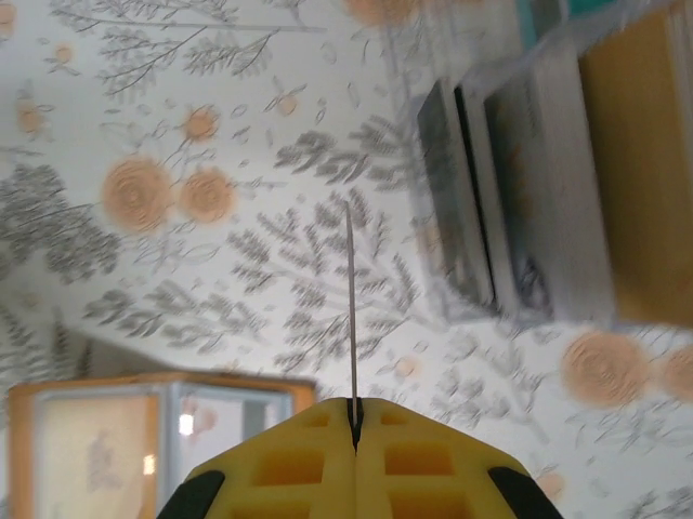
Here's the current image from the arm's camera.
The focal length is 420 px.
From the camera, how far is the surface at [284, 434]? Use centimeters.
Roughly 7.4 cm.
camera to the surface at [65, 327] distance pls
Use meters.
Roughly 0.245 m.
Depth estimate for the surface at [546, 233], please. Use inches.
Roughly 5.2 in.
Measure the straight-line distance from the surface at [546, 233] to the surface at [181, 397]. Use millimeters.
Roughly 198 mm.
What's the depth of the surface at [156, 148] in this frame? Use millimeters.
Roughly 229 mm.
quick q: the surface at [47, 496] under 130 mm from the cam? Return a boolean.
False
